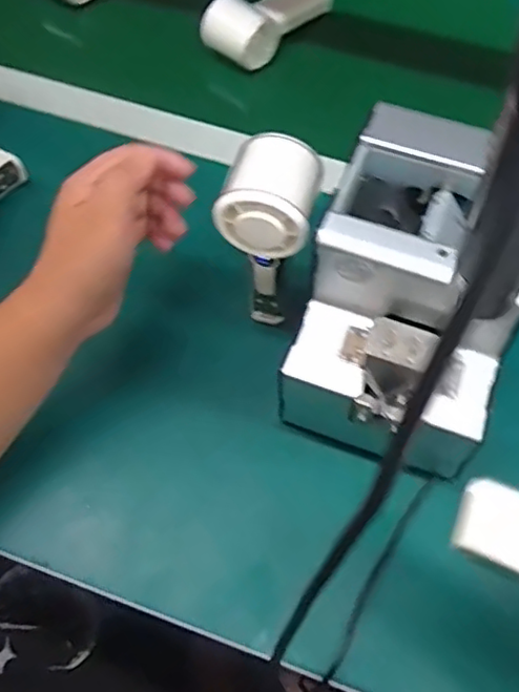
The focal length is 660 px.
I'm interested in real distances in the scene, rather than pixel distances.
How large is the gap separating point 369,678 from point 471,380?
179 mm

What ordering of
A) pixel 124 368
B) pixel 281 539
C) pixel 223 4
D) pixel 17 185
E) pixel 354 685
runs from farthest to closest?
pixel 223 4
pixel 17 185
pixel 124 368
pixel 281 539
pixel 354 685

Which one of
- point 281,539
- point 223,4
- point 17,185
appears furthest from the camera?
point 223,4

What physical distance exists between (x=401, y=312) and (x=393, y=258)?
59mm

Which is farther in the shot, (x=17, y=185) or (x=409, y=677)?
(x=17, y=185)

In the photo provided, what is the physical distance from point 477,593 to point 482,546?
0.446 feet

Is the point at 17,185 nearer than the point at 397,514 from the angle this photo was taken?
No

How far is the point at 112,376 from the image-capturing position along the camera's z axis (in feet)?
1.67

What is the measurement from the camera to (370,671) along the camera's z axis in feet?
1.30

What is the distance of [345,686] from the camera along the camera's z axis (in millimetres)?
390

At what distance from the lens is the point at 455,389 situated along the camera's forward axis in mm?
389

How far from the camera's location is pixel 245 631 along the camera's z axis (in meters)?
0.41

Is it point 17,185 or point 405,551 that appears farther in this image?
point 17,185

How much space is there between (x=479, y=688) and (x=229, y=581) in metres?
0.16

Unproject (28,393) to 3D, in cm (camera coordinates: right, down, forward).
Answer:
(-13.2, 2.5, 39.9)

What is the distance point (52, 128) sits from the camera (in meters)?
0.66

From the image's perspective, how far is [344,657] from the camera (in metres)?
0.40

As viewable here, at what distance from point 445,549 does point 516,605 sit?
51 mm

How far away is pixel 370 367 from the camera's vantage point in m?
0.39

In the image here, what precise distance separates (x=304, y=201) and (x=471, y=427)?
175 mm

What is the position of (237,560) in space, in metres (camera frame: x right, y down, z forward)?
(-0.012, 0.131, 0.432)

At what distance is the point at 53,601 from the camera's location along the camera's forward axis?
57.2 centimetres

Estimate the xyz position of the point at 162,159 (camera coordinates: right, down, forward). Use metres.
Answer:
(-0.063, -0.123, 0.427)
